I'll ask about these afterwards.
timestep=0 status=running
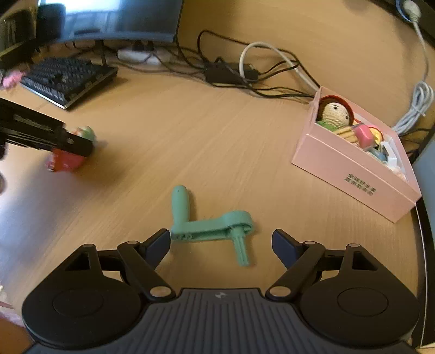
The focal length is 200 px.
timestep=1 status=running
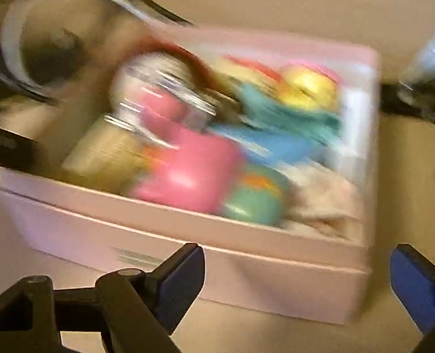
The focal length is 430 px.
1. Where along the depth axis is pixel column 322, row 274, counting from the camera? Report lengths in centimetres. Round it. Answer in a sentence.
The camera is separated from pixel column 322, row 274 by 16 cm.
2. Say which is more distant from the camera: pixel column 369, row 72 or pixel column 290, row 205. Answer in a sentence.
Checking pixel column 369, row 72 against pixel column 290, row 205, the farther from the camera turns out to be pixel column 369, row 72.
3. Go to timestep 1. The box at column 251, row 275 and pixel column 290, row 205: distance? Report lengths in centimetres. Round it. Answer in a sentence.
The Euclidean distance from the box at column 251, row 275 to pixel column 290, row 205 measures 4 cm.
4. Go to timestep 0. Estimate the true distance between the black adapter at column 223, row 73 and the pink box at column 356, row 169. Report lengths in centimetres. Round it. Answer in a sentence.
The actual distance between the black adapter at column 223, row 73 and the pink box at column 356, row 169 is close to 31 cm.
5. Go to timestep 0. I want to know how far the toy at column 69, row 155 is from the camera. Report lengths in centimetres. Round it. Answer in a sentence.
Seen from the camera, the toy at column 69, row 155 lies at a depth of 16 cm.
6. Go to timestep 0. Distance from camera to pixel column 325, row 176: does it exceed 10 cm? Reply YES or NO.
YES
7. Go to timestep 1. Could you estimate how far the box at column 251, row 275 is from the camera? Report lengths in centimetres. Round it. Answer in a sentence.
Measured from the camera, the box at column 251, row 275 is 18 cm away.
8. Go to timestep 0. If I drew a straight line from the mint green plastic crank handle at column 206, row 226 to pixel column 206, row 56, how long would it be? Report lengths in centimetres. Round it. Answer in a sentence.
Going straight from the mint green plastic crank handle at column 206, row 226 to pixel column 206, row 56 covers 44 cm.
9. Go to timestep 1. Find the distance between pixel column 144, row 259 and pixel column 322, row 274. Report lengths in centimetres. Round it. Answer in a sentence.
A string stretched from pixel column 144, row 259 to pixel column 322, row 274 would measure 8 cm.
